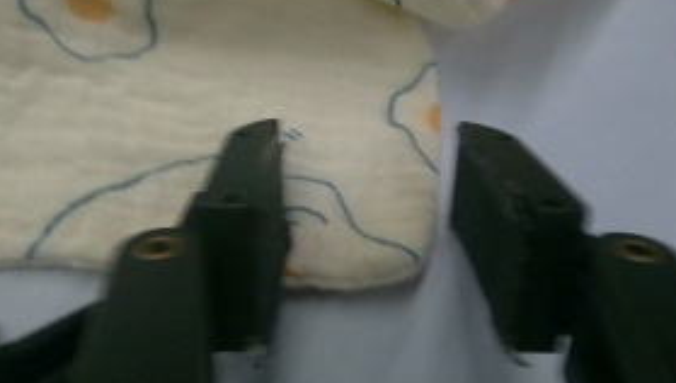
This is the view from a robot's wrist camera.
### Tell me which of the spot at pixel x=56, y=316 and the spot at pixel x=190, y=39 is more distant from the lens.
The spot at pixel x=190, y=39.

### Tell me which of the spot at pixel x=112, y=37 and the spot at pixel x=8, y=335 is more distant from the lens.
The spot at pixel x=112, y=37.

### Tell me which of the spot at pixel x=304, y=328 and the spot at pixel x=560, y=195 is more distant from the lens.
The spot at pixel x=304, y=328.

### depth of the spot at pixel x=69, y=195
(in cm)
9.9 cm.

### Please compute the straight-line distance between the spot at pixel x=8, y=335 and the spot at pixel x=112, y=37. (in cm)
6.3 cm.

